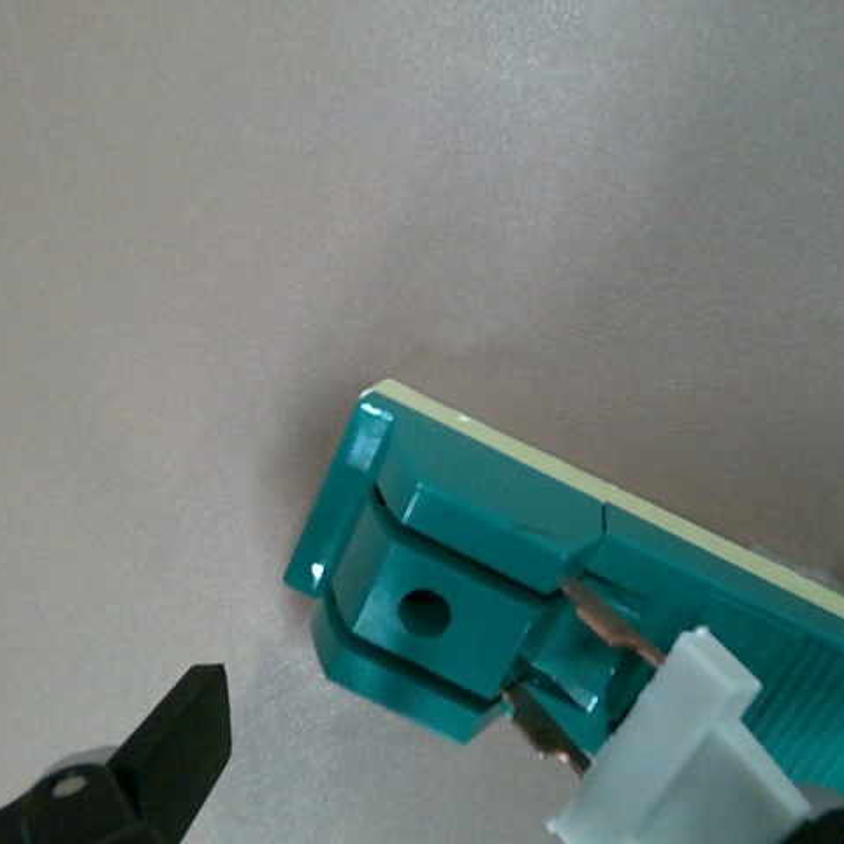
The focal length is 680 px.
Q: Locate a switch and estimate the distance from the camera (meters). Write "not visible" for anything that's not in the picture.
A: column 491, row 596, 0.109 m
